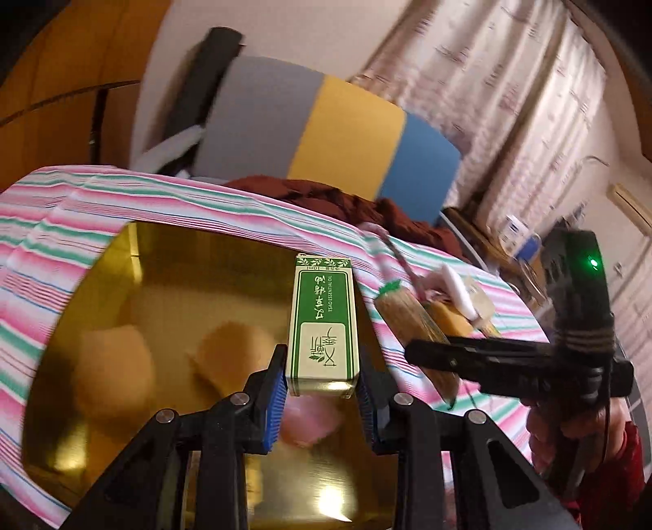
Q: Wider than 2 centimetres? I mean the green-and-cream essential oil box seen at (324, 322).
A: yes
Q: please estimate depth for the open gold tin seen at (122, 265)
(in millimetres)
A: Looks like 215 millimetres.
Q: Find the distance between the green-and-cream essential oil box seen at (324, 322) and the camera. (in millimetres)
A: Roughly 114 millimetres.
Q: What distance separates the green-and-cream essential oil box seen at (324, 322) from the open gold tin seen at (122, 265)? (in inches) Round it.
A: Around 10 inches, point to point.
